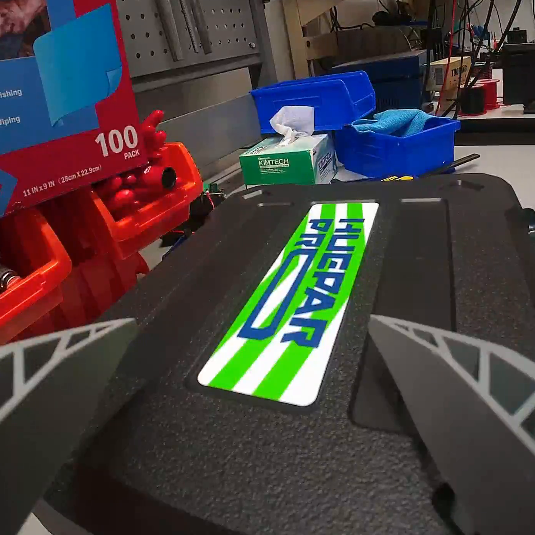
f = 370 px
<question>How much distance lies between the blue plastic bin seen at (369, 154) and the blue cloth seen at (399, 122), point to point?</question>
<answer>7.5 centimeters.</answer>
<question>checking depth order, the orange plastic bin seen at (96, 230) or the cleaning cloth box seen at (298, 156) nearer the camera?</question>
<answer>The orange plastic bin.</answer>
